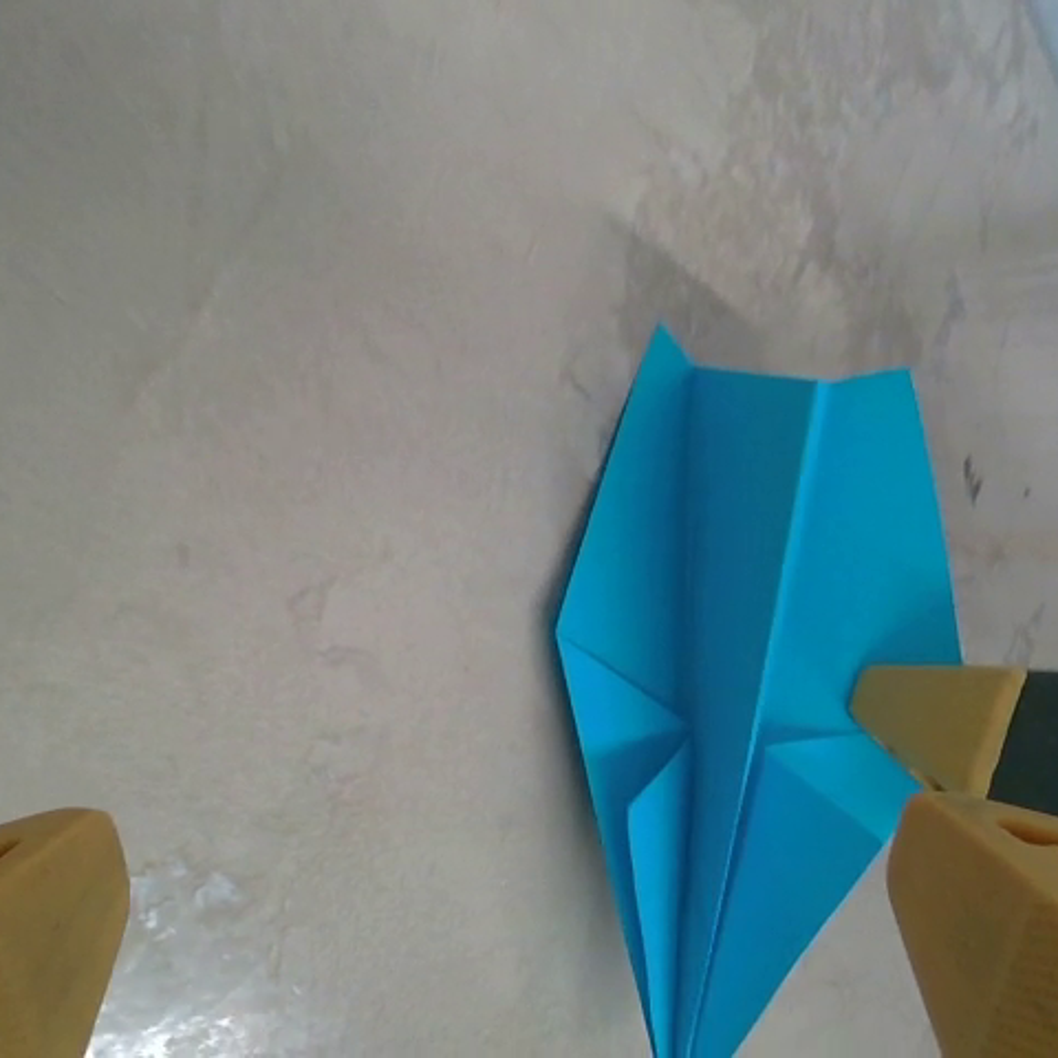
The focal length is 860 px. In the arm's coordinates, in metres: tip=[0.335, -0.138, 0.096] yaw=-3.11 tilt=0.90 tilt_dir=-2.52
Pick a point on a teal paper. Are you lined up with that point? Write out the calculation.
Teal paper: pixel (761, 560)
Where the gripper would land, going straight down: (169, 717)
Gap right in the image ≈ 0.136 m
Gap up in the image ≈ 0.025 m
Image right, in the arm's axes = (cos(yaw), sin(yaw)) = (cos(-3.11), sin(-3.11)) = (-1.000, -0.032)
Image up, in the arm's axes = (-sin(yaw), cos(yaw)) = (0.032, -1.000)
Move = gap right × image right + gap up × image up = 0.136 × (-1.000, -0.032) + 0.025 × (0.032, -1.000) = (-0.135, -0.029) m
Target = tip + move = (0.335, -0.138) + (-0.135, -0.029) = (0.200, -0.167) m
Length of the move = √((-0.135)² + (-0.029)²) = 0.138 m
Lined up (within 0.02 m)? 0.138 ≥ 0.02, so no
